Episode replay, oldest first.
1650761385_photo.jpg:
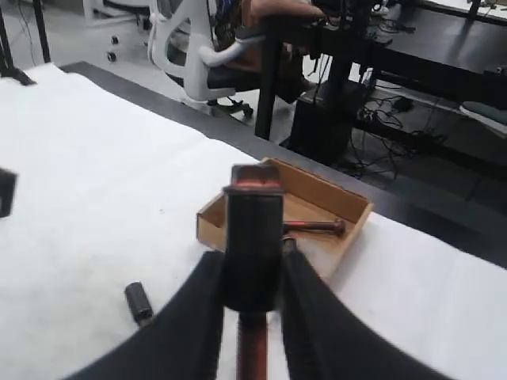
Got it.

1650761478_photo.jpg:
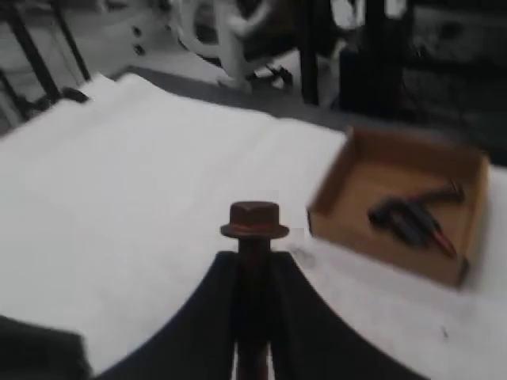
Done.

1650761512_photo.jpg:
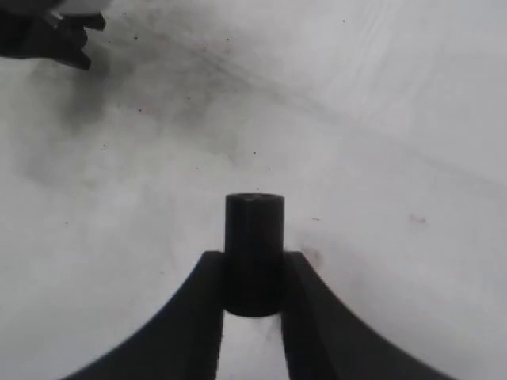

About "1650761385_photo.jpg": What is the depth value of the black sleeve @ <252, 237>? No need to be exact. 12 centimetres
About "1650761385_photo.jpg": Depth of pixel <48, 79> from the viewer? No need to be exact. 75 centimetres
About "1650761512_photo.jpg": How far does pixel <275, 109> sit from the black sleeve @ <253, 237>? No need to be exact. 17 centimetres
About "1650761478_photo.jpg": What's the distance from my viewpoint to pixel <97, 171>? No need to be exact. 56 centimetres
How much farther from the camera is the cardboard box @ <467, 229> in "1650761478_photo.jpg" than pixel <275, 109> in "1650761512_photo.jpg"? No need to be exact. 14 centimetres
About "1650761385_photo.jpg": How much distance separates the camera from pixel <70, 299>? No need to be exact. 37 centimetres
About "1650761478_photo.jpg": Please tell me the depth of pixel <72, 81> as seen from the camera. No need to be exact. 243 centimetres
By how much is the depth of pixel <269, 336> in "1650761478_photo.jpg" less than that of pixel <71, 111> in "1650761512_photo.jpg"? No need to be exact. 14 centimetres
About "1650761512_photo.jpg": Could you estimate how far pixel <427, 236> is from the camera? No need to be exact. 26 centimetres
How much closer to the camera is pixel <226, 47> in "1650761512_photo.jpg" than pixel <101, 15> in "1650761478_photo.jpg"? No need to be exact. 321 centimetres
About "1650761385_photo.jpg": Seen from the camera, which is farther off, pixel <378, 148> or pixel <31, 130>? pixel <378, 148>
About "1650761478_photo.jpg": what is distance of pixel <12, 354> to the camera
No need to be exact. 17 centimetres
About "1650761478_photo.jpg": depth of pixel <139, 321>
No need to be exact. 38 centimetres
